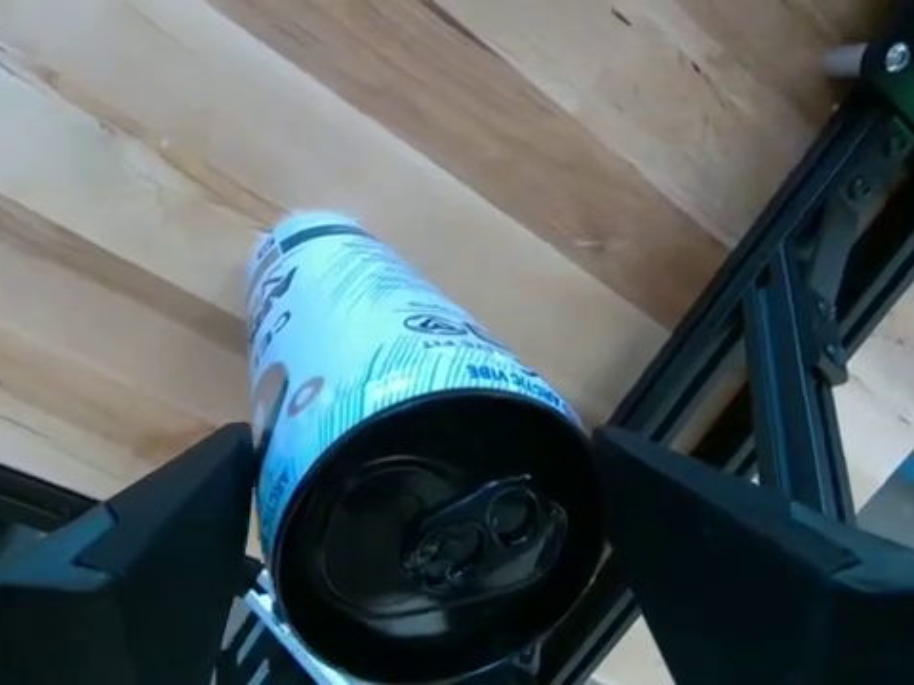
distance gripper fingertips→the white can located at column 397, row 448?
19 mm
